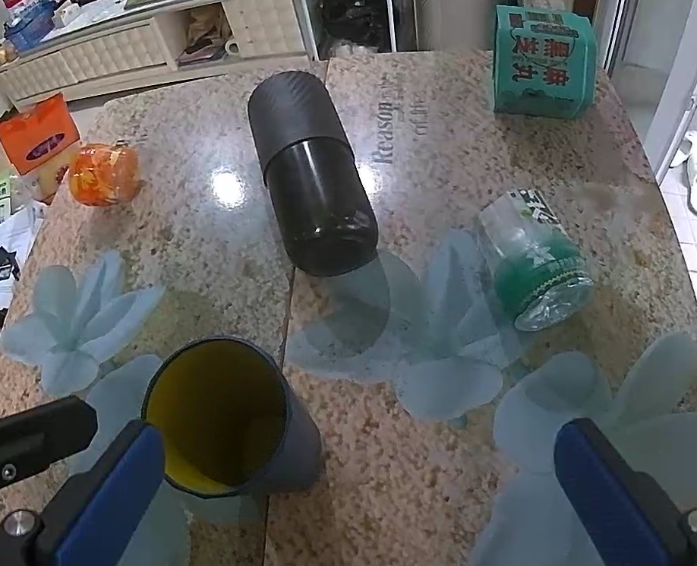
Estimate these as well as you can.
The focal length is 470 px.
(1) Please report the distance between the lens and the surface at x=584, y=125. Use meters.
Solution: Maybe 0.399m.
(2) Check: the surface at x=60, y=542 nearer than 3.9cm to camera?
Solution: No
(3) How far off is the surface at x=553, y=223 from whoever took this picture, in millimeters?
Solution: Depth: 285mm.
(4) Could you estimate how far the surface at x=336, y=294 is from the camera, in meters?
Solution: Roughly 0.347m from the viewpoint.
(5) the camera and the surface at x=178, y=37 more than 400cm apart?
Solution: No
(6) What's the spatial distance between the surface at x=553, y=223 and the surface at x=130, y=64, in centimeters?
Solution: Roughly 204.7cm in a straight line.
